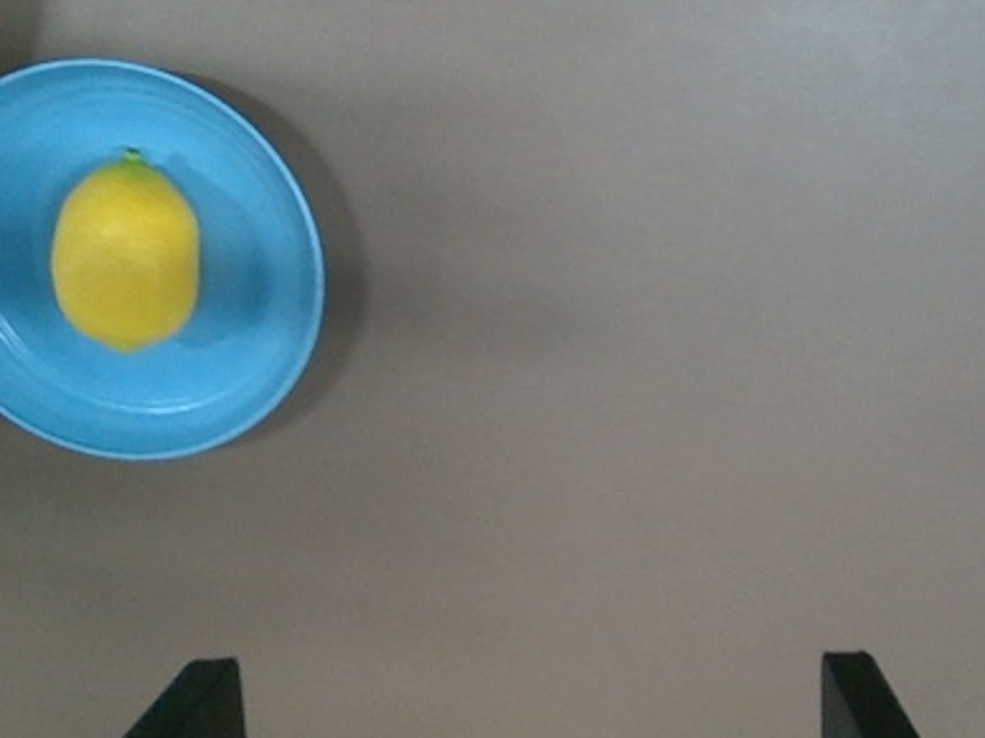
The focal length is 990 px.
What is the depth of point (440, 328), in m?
0.508
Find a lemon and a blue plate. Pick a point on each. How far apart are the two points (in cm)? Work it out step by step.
Lemon: at (128, 249), depth ≈ 43.0 cm
Blue plate: at (252, 348), depth ≈ 49.3 cm
Difference in the image plane ≈ 5.7 cm
Depth difference = 49.3 - 43.0 = 6.3 cm
Distance = √(difference in the image plane² + depth difference²) = √(5.7² + 6.3²) = 8.5 cm
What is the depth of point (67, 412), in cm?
49.8
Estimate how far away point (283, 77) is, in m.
0.471
